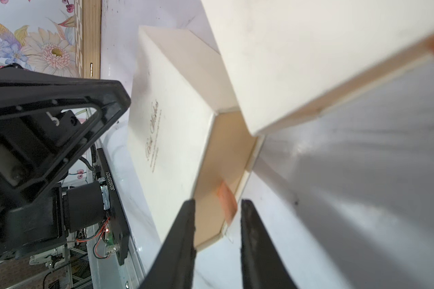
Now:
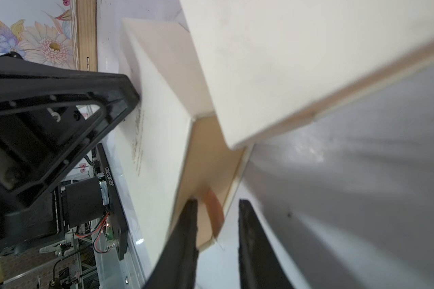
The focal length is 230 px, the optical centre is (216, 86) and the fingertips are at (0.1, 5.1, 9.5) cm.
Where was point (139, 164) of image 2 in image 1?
[154, 161]
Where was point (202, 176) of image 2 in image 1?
[217, 169]
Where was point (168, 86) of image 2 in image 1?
[189, 85]
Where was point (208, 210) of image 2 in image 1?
[221, 200]
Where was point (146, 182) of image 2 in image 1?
[161, 177]
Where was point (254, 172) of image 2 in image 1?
[263, 165]
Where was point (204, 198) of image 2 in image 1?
[217, 190]
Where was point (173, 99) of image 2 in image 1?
[195, 97]
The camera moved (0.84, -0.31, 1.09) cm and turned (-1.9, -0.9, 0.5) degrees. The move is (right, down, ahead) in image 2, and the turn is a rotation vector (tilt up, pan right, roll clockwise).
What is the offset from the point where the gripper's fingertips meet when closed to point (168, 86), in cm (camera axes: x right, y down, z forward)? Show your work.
Match in image 1: (189, 85)
Lens distortion: small
With the camera's turn undone = (189, 85) rotated by (1.9, 0.9, -0.5) degrees = (193, 78)
Disparity in x = 193 - 168 = 25 px
Pixels from centre = 193 - 216 = -23 px
Depth = (focal length × move right - pixels from centre × move ahead) / disparity = (230 × 0.84 - (-23) × 1.09) / 25 = (193.2 - (-25.07)) / 25 = 218.27 / 25 = 8.7 cm
Right of the camera = (x - centre x) × depth / focal length = (168 - 216) × 8.7 / 230 = -1.8 cm
Down from the camera = (y - centre y) × depth / focal length = (86 - 86) × 8.7 / 230 = 0.0 cm
Offset = (right, down, depth) - fingertips = (-1.8, 0.0, 8.7) - (0.1, 5.1, 9.5) = (-1.9, -5.1, -0.8) cm
Between the fingers? no
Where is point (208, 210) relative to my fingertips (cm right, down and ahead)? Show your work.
Match in image 1: (221, 200)
Lens distortion: small
With the camera's turn undone = (221, 200) rotated by (1.9, 0.9, -0.5) degrees = (225, 191)
Disparity in y = 191 - 210 = -19 px
Pixels from centre = 191 - 86 = 105 px
Depth = (focal length × move down - pixels from centre × move ahead) / disparity = (230 × (-0.31) - 105 × 1.09) / (-19) = (-71.3 - 114.45) / (-19) = -185.75 / (-19) = 9.8 cm
Right of the camera ≈ -0.3 cm
Down from the camera ≈ 4.9 cm
Offset = (right, down, depth) - fingertips = (-0.3, 4.9, 9.8) - (0.1, 5.1, 9.5) = (-0.4, -0.2, 0.3) cm
Between the fingers? yes
